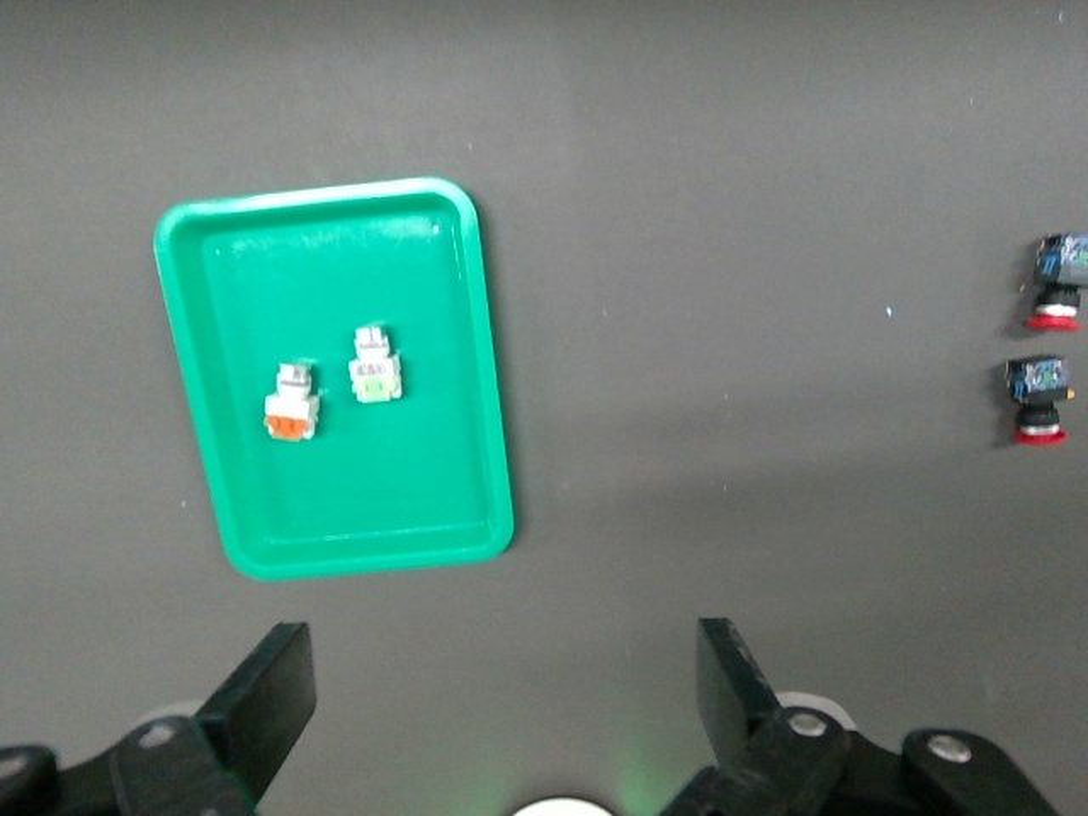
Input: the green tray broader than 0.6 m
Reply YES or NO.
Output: NO
